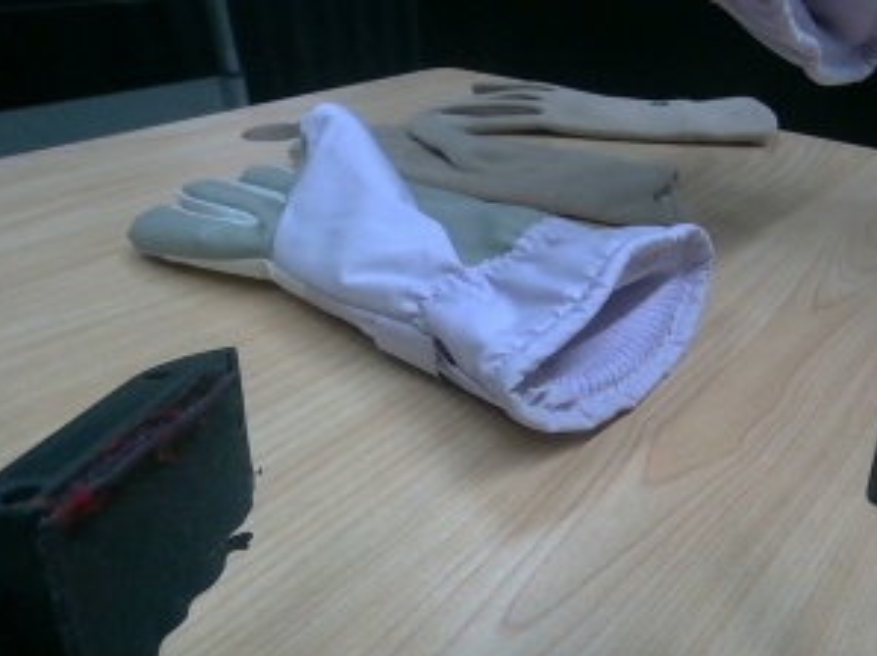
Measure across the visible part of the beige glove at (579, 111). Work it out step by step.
Actual size ≈ 23.5 cm
Endpoints: (443, 106), (775, 119)
Size in pixels = √((775 − 443)² + (119 − 106)²) = 332 px
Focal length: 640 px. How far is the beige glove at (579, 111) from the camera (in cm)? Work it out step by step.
Depth = focal length × actual size ÷ size in pixels = 640 × 23.5 ÷ 332 = 45.3 cm
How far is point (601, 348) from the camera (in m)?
0.207
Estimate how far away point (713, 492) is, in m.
0.177
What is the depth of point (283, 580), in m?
0.153
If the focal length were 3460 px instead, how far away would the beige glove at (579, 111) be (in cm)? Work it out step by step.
Depth = focal length × actual size ÷ size in pixels = 3460 × 23.5 ÷ 332 = 244.9 cm
